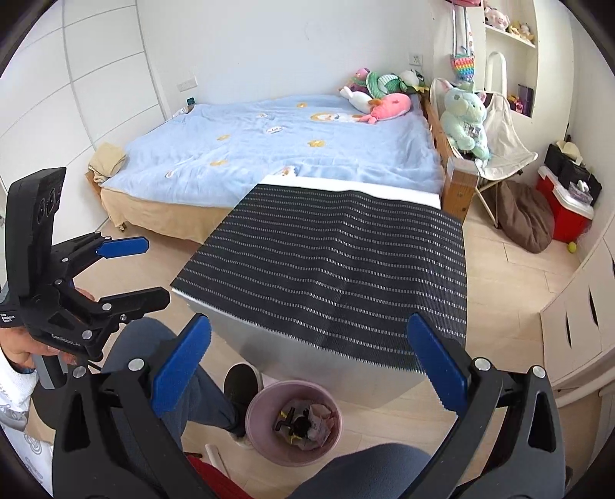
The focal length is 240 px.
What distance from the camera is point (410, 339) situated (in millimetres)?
102

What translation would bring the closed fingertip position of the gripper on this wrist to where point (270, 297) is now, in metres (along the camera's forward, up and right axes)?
(0.175, -0.028, -0.049)

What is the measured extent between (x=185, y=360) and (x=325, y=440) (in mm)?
583

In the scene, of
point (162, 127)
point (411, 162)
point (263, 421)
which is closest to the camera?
point (263, 421)

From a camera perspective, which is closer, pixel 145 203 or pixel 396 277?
pixel 396 277

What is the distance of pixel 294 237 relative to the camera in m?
0.379

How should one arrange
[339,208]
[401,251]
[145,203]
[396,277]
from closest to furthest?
1. [396,277]
2. [401,251]
3. [339,208]
4. [145,203]

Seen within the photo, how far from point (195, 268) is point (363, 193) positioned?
13.05 inches

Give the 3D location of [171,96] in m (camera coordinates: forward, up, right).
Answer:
(1.680, 1.508, -1.341)

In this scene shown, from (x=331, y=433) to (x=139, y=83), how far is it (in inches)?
109.16

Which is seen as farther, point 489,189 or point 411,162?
point 489,189

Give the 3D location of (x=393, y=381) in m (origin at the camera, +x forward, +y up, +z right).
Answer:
(0.267, -0.178, 0.115)

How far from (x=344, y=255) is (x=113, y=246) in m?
0.296

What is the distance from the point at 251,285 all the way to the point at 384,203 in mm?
275

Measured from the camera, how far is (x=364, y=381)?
322mm

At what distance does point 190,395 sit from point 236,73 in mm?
1972

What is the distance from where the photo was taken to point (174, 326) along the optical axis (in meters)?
0.831

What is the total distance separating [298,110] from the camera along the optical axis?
122.8cm

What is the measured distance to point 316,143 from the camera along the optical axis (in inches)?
33.03

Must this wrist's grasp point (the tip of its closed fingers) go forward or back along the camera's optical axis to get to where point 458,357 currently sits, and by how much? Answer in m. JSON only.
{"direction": "back", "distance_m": 0.061}

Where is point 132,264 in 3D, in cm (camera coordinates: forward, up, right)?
(110.1, -9.1, -101.4)

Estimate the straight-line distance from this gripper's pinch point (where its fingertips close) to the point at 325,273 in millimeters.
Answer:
190

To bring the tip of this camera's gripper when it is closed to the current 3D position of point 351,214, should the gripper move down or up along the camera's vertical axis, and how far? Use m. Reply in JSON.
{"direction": "up", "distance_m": 0.094}

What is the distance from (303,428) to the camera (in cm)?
50.9

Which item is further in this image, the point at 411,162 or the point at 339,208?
the point at 411,162

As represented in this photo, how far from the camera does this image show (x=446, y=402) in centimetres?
6.2

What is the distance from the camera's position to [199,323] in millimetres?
98
